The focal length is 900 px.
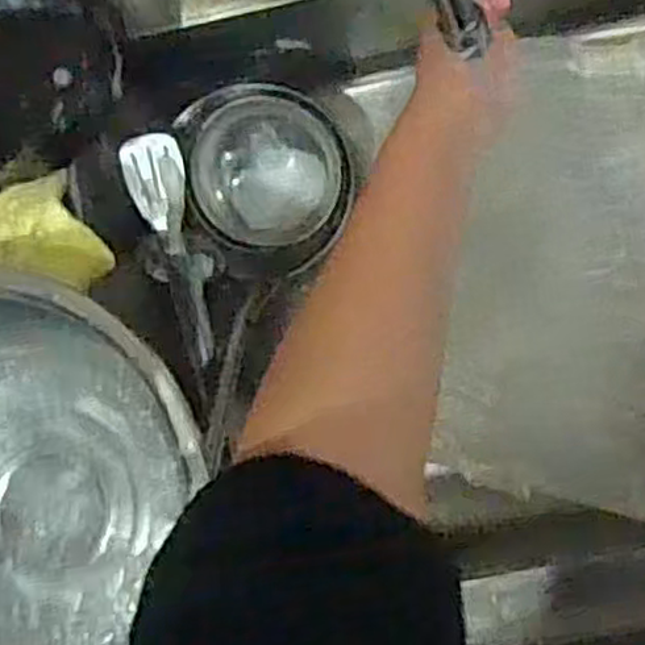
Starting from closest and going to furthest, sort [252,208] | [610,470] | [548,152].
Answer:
[610,470]
[548,152]
[252,208]

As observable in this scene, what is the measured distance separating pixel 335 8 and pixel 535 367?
38.7 cm

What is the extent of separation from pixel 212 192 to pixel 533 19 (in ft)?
0.958

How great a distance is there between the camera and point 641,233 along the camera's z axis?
21.58 inches

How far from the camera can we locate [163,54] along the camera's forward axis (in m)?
0.717

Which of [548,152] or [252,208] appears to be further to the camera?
[252,208]

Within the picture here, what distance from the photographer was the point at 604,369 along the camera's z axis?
21.16 inches

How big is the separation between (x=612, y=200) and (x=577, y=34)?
0.131 m

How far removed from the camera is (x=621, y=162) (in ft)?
1.857

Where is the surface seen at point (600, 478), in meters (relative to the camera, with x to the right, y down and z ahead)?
(0.162, 0.089, 0.516)

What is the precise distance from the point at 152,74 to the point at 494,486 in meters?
0.421

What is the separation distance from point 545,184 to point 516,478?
0.195 m

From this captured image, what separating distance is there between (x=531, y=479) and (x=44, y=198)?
0.364m

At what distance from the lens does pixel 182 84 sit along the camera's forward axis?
2.395 ft

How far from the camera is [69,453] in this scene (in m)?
0.627

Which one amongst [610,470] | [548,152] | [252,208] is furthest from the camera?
[252,208]

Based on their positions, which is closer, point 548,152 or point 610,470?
point 610,470

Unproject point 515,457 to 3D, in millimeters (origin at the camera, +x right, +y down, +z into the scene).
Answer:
(116, 79, 535)

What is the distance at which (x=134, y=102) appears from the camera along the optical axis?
714mm

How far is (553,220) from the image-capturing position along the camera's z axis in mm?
577

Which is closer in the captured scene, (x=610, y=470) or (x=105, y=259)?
(x=610, y=470)

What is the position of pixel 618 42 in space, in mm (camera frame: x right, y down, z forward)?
(200, -189, 577)

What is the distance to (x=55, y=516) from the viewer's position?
62.9 centimetres
